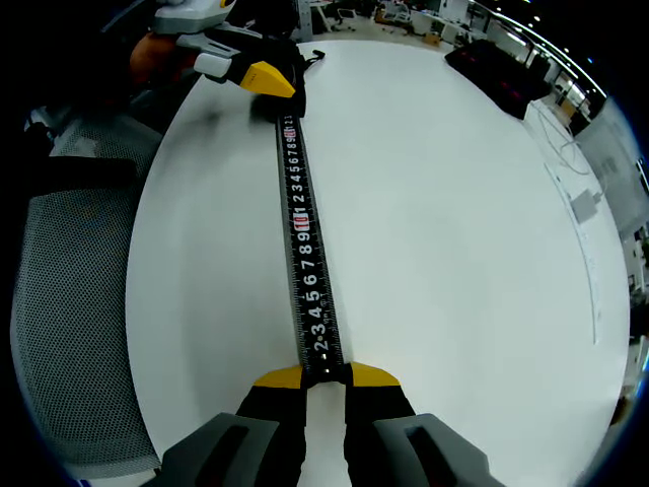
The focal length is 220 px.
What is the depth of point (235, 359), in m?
0.13
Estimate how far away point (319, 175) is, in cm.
16.5
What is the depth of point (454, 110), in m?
0.20
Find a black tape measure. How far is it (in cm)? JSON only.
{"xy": [314, 311], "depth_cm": 11.7}
